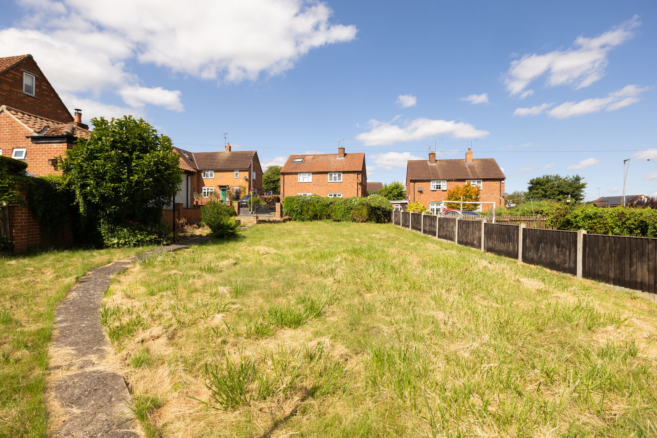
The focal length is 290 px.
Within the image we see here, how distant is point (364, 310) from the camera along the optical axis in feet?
16.2

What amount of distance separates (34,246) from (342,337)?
10.6 metres

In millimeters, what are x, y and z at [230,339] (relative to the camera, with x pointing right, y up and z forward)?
(-1270, -1557, 3812)

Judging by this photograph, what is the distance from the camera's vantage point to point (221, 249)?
434 inches

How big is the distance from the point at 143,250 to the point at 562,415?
36.4ft

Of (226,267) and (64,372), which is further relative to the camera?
(226,267)

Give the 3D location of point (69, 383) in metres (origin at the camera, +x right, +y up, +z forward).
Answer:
(-2.48, -1.57, 2.82)

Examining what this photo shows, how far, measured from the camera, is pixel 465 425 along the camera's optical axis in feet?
7.89

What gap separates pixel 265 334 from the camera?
395cm

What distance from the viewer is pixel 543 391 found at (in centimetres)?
288

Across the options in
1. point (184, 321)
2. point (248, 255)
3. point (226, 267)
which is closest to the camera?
point (184, 321)

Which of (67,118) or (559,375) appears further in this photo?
(67,118)

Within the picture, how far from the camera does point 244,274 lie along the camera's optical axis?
7227mm

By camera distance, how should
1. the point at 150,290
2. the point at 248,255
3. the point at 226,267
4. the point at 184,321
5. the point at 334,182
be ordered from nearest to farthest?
the point at 184,321, the point at 150,290, the point at 226,267, the point at 248,255, the point at 334,182

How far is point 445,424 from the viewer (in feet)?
7.89

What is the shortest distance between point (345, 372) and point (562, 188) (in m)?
66.1

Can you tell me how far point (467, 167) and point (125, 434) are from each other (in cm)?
4653

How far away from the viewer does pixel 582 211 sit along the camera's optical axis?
1006 cm

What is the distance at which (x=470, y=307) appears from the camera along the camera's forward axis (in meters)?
4.99

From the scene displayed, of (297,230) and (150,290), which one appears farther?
(297,230)

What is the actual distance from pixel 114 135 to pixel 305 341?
10763mm

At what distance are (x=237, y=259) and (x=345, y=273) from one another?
3741 millimetres

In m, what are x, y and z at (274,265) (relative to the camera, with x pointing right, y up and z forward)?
(-1.52, -1.31, 8.23)
